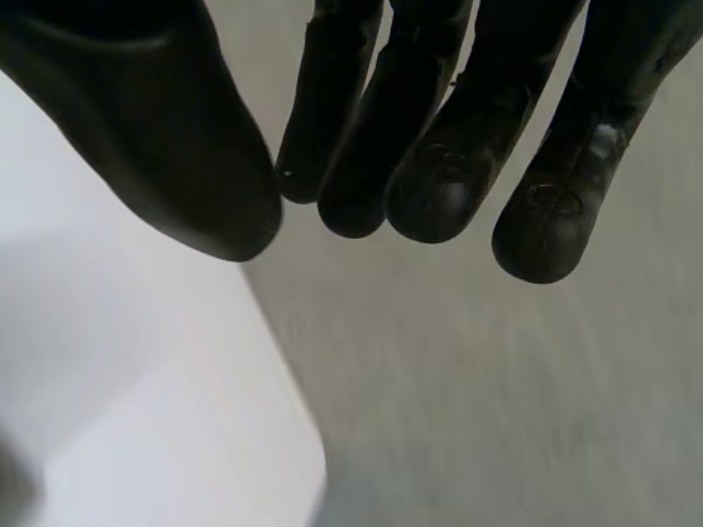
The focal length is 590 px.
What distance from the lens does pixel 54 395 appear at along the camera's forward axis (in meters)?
0.33

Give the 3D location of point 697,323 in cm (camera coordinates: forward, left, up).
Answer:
(57.4, -33.9, -5.9)

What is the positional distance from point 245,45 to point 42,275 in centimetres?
32.8

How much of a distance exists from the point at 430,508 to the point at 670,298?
0.35m

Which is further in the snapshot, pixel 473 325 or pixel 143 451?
pixel 473 325

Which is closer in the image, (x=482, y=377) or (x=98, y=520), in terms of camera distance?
(x=98, y=520)

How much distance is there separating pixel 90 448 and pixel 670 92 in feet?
1.79

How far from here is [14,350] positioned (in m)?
0.32

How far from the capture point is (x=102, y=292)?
1.334ft

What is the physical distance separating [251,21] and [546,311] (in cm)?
40.9

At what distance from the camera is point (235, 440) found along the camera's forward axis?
49.3 cm

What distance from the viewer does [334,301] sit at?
63.7cm

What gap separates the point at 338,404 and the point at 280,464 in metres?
0.13

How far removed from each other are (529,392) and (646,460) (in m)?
0.14

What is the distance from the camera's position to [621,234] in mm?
567

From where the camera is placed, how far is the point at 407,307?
2.047ft

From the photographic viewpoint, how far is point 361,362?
2.127ft

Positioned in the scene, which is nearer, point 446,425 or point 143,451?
point 143,451

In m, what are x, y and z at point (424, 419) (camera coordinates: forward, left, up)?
(0.652, -0.081, -0.174)

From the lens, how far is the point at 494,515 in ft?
2.18

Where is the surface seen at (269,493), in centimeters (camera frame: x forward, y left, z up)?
(51.3, 7.2, -20.3)
